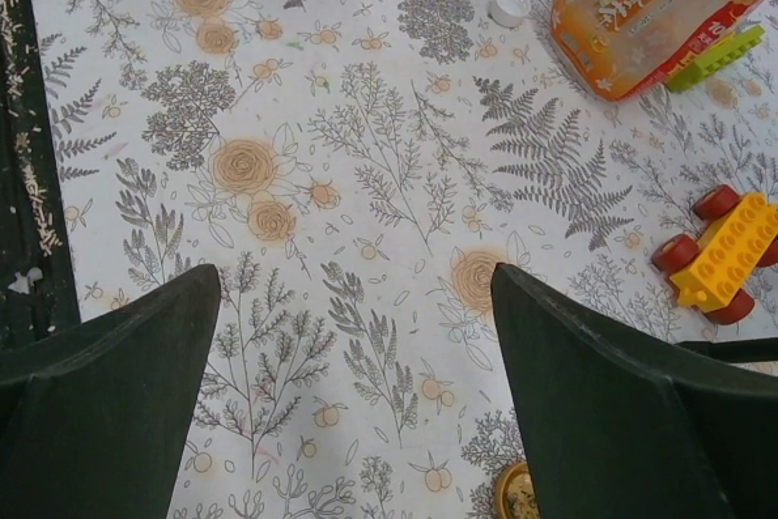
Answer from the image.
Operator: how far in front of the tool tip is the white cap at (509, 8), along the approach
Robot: Roughly 32.5 cm ahead of the tips.
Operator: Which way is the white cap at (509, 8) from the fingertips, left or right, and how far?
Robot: I'd say 12.5 cm to the right.
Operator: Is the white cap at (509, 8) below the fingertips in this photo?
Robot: No.
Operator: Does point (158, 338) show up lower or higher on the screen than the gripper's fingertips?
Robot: In the camera image, point (158, 338) appears lower than the gripper's fingertips.
